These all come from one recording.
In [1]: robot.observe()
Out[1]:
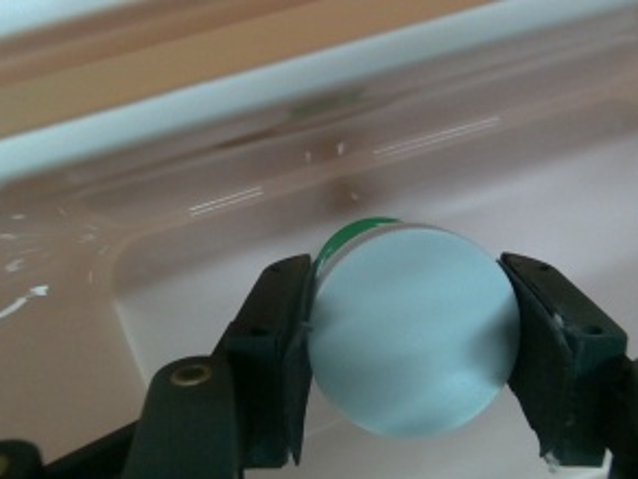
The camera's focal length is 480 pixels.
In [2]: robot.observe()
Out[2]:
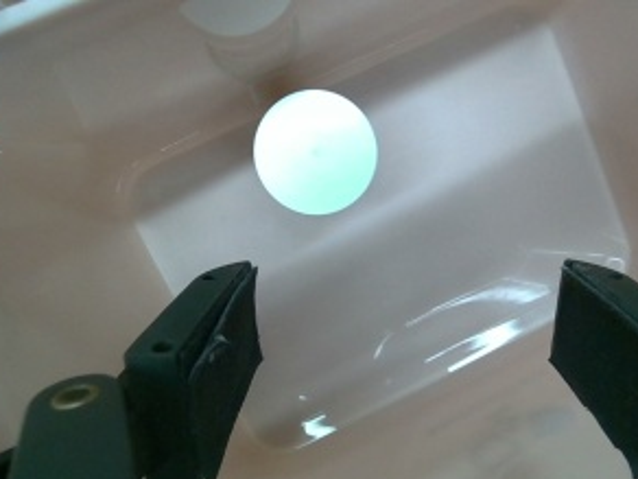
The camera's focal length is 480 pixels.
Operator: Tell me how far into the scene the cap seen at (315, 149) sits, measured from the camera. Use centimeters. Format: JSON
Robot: {"answer_cm": 15.3}
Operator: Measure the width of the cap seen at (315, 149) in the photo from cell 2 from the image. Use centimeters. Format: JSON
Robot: {"answer_cm": 4.0}
